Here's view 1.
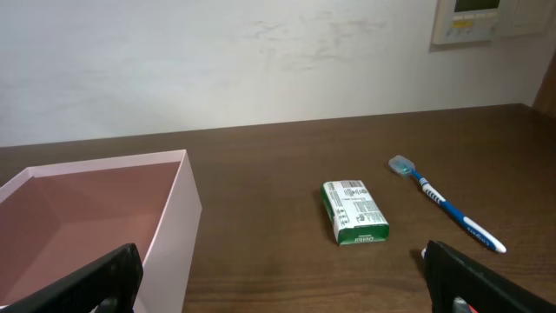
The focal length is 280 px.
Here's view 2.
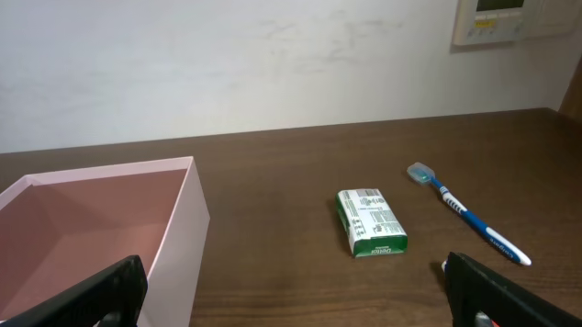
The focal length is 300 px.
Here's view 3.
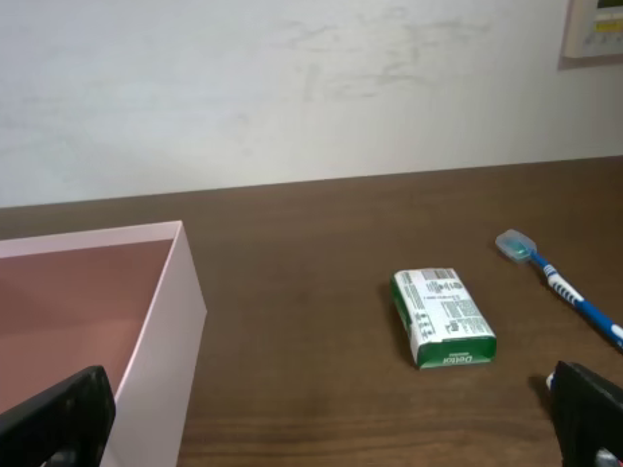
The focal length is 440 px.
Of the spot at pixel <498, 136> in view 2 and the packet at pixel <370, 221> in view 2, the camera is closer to the packet at pixel <370, 221> in view 2.
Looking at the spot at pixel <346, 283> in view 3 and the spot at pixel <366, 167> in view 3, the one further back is the spot at pixel <366, 167> in view 3.
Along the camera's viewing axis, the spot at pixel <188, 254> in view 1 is 30.2 cm out.
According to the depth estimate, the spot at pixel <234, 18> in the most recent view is 52.7 cm from the camera.
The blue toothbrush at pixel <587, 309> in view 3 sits 33.6 cm from the camera.
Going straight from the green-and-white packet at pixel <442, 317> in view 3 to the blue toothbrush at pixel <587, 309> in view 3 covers 12.2 cm.
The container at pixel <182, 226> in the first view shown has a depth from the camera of 29.3 cm.
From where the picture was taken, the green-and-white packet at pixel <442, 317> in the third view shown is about 31.8 cm away.
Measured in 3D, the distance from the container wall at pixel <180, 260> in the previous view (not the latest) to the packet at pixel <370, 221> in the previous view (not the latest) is 19.3 cm.
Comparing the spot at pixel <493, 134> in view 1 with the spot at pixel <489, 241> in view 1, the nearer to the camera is the spot at pixel <489, 241> in view 1.
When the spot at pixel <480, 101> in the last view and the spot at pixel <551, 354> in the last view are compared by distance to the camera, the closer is the spot at pixel <551, 354> in the last view.
